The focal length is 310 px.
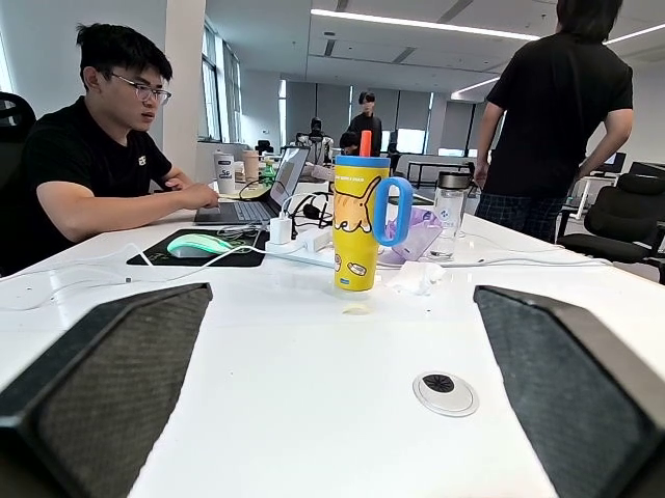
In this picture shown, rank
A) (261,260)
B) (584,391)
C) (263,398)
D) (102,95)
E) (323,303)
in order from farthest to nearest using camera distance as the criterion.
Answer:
(102,95) > (261,260) > (323,303) > (263,398) > (584,391)

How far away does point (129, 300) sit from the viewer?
68 mm

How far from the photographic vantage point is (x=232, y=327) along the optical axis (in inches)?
15.33

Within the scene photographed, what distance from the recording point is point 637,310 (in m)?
0.49

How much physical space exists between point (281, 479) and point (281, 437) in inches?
1.33

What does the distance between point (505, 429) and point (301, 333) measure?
0.748ft

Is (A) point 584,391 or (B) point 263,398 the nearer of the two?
(A) point 584,391

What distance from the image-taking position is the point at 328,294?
0.50m

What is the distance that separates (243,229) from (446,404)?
26.01 inches

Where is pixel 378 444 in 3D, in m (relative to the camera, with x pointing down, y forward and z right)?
(0.134, 0.244, 0.031)

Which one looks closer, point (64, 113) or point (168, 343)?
point (168, 343)

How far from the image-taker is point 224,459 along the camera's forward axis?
0.739ft

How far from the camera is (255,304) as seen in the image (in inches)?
17.75

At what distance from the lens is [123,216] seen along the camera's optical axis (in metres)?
0.76

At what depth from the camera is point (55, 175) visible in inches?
29.93

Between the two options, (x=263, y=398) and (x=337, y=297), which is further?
(x=337, y=297)

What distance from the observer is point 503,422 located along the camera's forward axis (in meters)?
0.27

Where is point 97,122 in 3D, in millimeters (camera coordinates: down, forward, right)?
(-431, 913, -703)

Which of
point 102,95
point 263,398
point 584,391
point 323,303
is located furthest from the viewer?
point 102,95

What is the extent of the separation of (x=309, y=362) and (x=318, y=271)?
274 millimetres

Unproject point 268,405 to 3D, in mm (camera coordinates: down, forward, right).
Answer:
(117, 275, -62)

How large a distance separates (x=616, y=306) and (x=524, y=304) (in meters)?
0.58

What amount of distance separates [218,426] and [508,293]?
0.25 m
